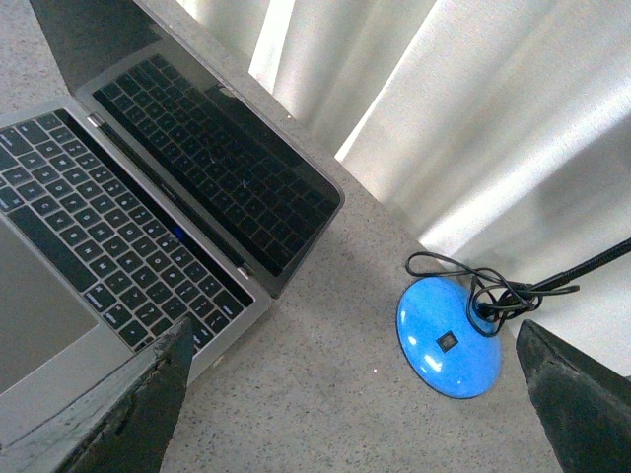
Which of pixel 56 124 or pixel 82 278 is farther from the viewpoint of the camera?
pixel 56 124

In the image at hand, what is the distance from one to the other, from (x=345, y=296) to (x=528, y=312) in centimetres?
23.0

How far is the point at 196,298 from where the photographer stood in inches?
13.56

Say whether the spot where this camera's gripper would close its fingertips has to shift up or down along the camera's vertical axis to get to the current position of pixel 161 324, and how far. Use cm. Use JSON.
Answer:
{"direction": "down", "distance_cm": 4.6}

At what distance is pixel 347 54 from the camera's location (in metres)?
0.475

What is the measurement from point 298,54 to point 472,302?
35.5cm

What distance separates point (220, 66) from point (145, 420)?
533 mm

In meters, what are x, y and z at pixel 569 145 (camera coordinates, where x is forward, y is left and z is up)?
(0.333, -0.217, 0.082)

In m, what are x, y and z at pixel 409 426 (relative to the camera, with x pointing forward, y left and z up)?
(0.374, -0.090, -0.177)

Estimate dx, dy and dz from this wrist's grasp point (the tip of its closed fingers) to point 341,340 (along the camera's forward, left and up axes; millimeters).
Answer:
(291, -18, -76)

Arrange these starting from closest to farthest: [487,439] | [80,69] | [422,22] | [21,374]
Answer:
[21,374] < [80,69] < [422,22] < [487,439]

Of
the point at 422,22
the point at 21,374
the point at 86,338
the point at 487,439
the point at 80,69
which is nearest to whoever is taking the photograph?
the point at 21,374

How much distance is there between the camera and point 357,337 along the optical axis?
0.401 m

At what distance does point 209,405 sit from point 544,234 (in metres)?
0.378

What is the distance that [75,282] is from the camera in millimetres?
311

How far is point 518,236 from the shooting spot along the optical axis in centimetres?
44.0

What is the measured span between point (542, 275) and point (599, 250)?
0.076m

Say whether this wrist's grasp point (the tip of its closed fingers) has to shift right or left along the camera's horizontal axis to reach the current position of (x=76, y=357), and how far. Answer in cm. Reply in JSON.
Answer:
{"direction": "left", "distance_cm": 18.4}

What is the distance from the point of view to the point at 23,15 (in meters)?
0.437

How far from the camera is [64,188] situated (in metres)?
0.347

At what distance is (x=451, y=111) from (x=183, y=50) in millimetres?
285

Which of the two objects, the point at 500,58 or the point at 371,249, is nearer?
the point at 500,58

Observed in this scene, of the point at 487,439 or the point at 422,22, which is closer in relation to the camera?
the point at 422,22

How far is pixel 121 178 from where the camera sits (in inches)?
14.71

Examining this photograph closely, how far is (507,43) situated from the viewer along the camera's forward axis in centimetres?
34.1

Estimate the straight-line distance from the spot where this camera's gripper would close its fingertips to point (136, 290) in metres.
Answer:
0.276

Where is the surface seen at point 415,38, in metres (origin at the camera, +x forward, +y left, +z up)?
(0.372, -0.095, 0.193)
